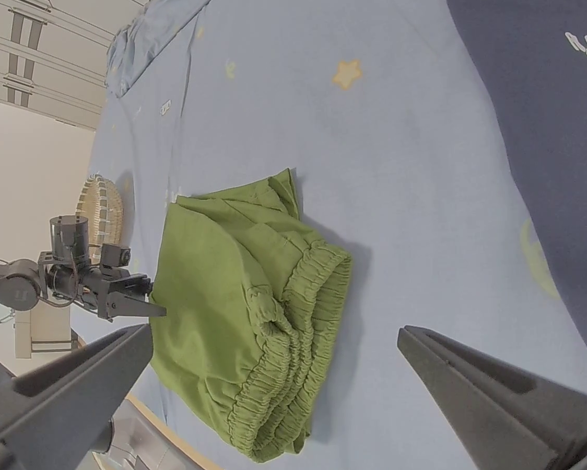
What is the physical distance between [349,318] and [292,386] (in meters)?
0.073

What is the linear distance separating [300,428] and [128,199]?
60.3 cm

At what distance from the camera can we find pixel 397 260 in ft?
0.660

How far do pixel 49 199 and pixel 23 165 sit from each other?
0.487 metres

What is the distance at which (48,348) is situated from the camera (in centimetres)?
234.4

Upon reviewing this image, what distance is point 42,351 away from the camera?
2.271 meters

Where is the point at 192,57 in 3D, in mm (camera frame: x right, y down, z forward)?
(-214, -377, 478)

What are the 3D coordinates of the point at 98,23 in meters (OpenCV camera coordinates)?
(-1.006, -1.076, 0.927)

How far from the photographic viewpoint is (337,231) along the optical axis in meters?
0.235

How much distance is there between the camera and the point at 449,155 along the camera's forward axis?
0.181 meters

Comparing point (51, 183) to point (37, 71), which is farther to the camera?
point (51, 183)

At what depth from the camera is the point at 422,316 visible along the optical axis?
18.5 cm

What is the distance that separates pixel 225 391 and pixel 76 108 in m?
2.439

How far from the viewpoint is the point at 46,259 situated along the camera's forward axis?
0.301 metres

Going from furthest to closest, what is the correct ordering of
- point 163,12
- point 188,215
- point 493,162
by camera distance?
1. point 163,12
2. point 188,215
3. point 493,162

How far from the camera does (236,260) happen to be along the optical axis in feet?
0.816

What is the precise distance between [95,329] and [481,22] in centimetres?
99.6

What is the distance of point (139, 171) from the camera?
1.832 ft

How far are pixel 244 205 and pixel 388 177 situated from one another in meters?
0.150

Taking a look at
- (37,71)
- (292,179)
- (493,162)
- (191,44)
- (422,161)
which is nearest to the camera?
(493,162)

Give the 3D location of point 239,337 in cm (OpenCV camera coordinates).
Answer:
(-5.0, 9.9, 25.2)

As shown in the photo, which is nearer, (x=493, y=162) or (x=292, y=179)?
(x=493, y=162)
